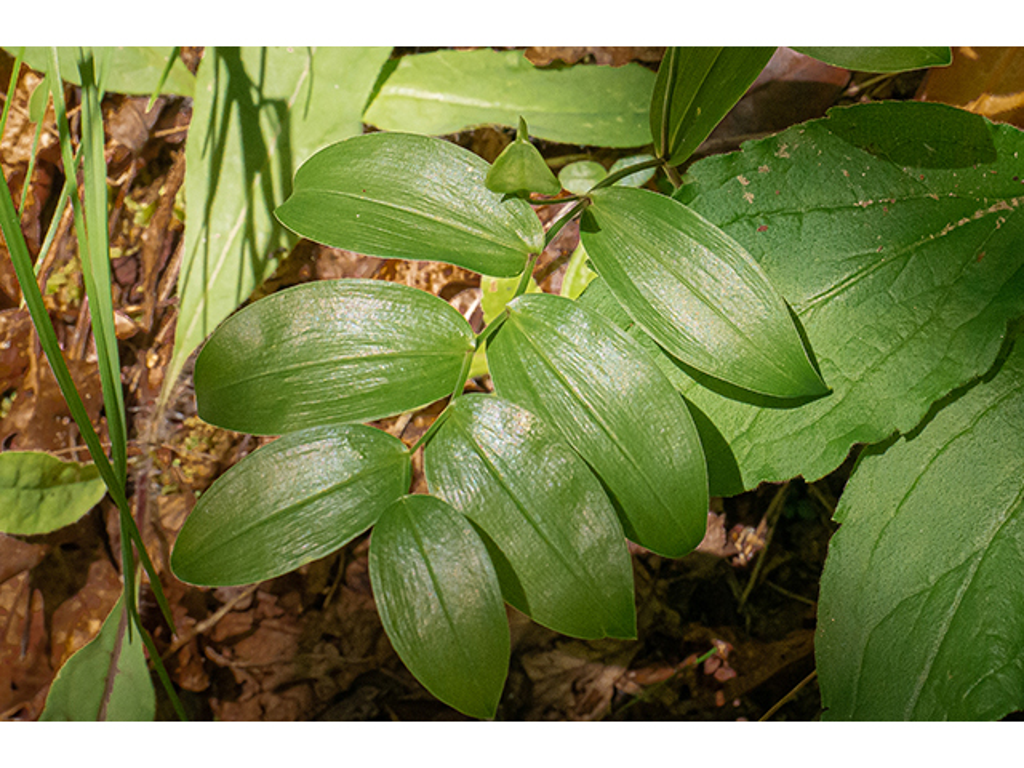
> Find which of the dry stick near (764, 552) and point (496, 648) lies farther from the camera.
dry stick near (764, 552)
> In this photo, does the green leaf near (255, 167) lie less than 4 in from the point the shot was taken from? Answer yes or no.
No.
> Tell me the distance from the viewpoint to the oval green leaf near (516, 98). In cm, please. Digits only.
24.8
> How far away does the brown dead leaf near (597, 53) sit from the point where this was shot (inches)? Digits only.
9.8
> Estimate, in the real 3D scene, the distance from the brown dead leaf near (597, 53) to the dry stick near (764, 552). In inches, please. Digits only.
5.7
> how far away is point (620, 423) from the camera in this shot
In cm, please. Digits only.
17.7
